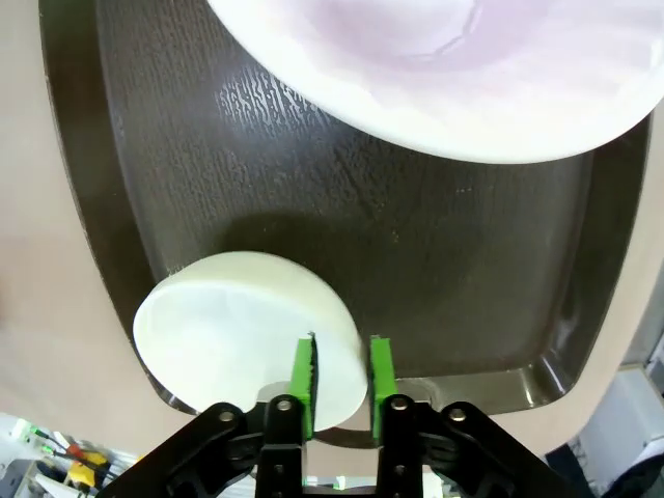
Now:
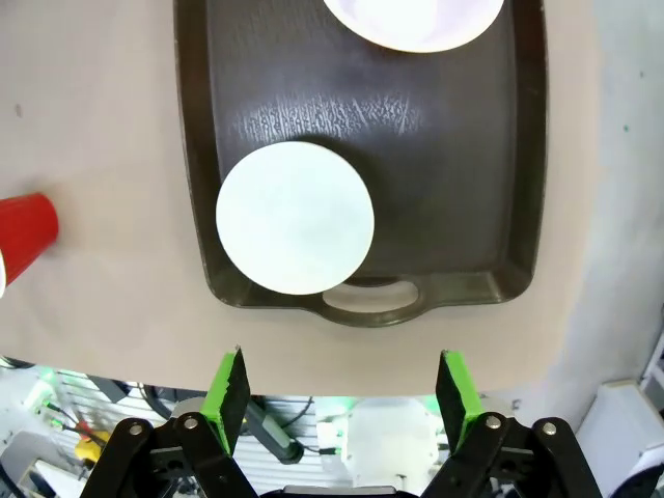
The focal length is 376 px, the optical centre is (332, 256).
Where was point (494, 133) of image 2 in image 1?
[558, 198]
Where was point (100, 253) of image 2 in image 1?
[38, 333]
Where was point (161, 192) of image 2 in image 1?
[83, 276]
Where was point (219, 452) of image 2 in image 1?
on the gripper
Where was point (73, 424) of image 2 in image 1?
[62, 450]
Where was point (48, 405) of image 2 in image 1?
[36, 432]
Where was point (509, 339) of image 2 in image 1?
[534, 423]
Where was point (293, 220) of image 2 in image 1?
[246, 367]
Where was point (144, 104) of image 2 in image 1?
[40, 162]
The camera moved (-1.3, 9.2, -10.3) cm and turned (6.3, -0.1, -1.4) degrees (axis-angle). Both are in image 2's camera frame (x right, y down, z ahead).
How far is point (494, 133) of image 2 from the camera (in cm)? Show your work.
In image 1: (558, 198)
Lens distortion: too large to triangulate
Depth by eye: about 27.7 cm
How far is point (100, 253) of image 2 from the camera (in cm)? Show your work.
In image 1: (38, 333)
Lens distortion: too large to triangulate
Depth by eye: about 34.9 cm
